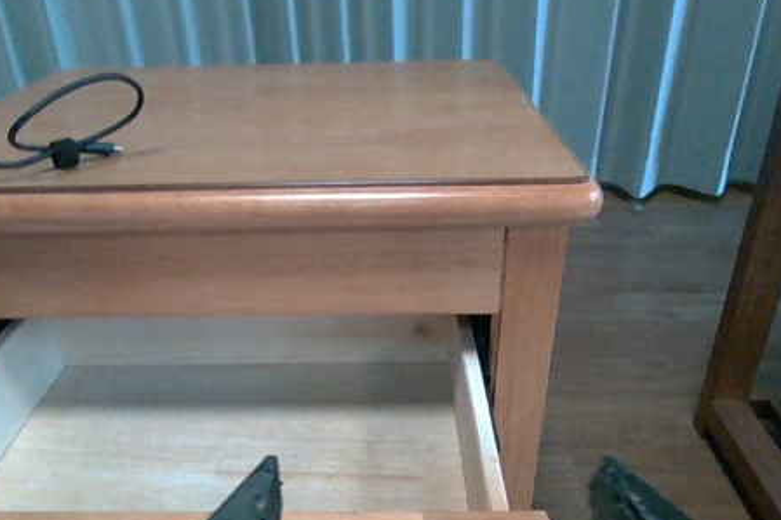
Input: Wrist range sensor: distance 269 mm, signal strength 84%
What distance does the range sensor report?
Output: The range sensor reports a distance of 269 mm.
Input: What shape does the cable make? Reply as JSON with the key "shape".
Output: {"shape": "loop"}
Input: Determine the left-right offset of the drawer located at (x=230, y=440) from the fingertips.
Output: left by 10.9 cm
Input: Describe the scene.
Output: A wooden table stands on a wood-look floor with its empty drawer pulled open, and a looped black cable lies on top. Pleated blue-grey curtains hang behind it, and part of a darker wooden piece of furniture shows at the right. Two dark gripper fingertips are visible at the bottom edge.
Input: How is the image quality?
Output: Slightly soft and grainy, with dim lighting.
